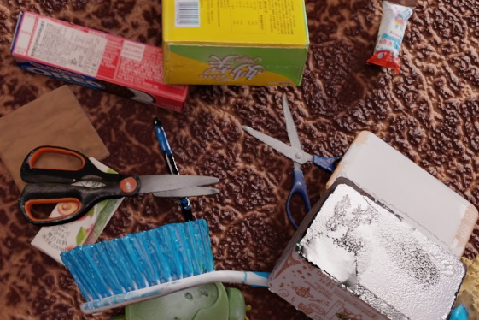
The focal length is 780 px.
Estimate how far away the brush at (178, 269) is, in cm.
85.2
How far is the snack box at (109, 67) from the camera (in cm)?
91.6
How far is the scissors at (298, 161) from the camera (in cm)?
94.4
